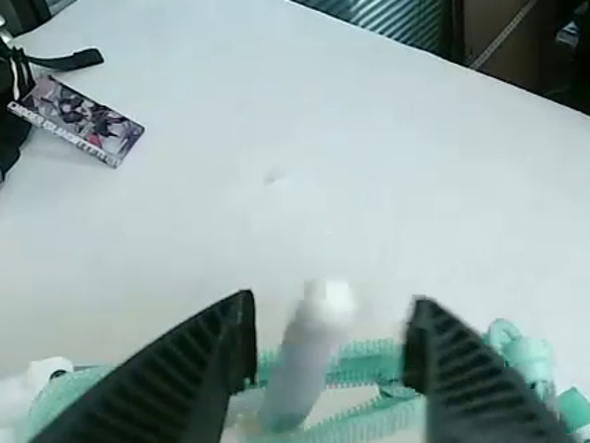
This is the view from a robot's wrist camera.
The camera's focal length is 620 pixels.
measured depth of point column 339, row 278 = 41.6 cm
point column 489, row 117 depth estimate = 49.1 cm
point column 268, row 15 camera depth = 60.9 cm
more distant of point column 378, row 279 / point column 235, row 102 = point column 235, row 102
depth of point column 319, row 177 = 47.4 cm
depth at point column 274, row 240 = 44.0 cm
Euclidean distance point column 235, row 102 to point column 378, row 279 = 21.3 cm
